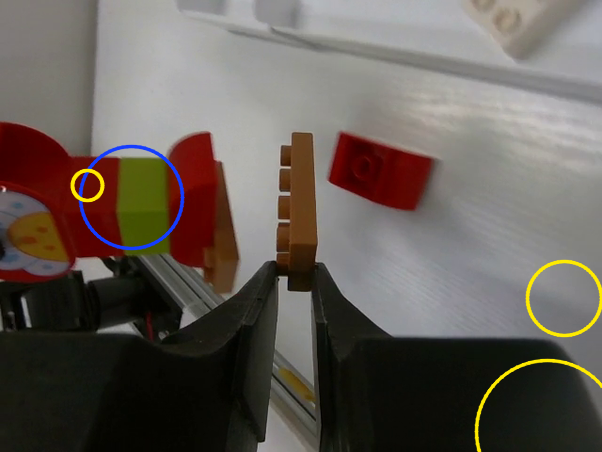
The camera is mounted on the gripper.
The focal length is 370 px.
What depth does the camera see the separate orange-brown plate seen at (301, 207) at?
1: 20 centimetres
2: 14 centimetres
2
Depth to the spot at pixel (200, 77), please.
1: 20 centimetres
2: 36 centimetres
2
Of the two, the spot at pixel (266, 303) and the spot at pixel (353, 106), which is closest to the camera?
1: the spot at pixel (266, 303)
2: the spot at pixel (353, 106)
1
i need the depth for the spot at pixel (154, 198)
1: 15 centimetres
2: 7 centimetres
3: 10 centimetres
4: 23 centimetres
1
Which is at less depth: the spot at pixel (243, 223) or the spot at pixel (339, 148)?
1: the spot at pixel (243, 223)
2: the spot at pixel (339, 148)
2
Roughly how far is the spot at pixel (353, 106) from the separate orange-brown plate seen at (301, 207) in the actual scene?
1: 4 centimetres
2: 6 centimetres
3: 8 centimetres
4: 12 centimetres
4
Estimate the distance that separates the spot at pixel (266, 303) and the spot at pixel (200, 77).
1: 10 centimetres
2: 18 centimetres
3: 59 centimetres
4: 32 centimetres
4
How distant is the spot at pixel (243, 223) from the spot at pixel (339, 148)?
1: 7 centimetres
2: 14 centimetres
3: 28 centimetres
2
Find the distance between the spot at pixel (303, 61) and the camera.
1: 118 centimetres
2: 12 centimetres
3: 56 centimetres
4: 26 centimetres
4
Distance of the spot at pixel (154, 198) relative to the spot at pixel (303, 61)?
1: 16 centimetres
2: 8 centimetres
1
